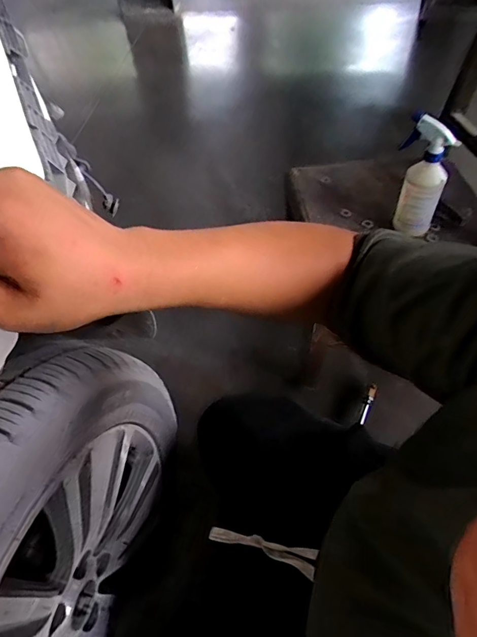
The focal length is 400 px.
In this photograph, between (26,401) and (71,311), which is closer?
(71,311)

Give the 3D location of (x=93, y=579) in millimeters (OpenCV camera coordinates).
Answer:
(-212, 381, 581)

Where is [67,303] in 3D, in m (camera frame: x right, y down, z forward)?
(-0.095, -0.009, 0.221)

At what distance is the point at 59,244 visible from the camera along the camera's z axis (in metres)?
0.21

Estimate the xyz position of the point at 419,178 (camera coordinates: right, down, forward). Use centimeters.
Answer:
(32.3, -25.0, 71.2)

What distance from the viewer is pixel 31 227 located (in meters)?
0.20

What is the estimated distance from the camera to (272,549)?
561 mm

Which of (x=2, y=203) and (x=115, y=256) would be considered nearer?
(x=2, y=203)

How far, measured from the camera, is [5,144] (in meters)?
0.40

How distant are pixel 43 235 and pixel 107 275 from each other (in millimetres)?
43

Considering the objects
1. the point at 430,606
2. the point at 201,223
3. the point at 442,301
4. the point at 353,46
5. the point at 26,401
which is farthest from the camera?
the point at 353,46

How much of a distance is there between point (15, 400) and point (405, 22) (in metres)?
2.17

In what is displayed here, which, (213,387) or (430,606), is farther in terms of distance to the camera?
(213,387)

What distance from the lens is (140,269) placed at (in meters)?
0.25

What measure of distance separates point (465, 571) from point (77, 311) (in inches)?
8.24

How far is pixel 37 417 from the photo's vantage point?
1.334 feet

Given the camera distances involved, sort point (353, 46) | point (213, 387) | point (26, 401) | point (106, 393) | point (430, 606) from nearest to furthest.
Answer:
1. point (430, 606)
2. point (26, 401)
3. point (106, 393)
4. point (213, 387)
5. point (353, 46)

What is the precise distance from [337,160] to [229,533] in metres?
1.69

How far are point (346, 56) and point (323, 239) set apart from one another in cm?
224.5

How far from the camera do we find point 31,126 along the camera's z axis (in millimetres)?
408

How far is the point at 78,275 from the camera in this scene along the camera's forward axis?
21.8 cm

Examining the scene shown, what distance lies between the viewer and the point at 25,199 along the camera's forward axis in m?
0.20

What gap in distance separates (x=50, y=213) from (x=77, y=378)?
312mm
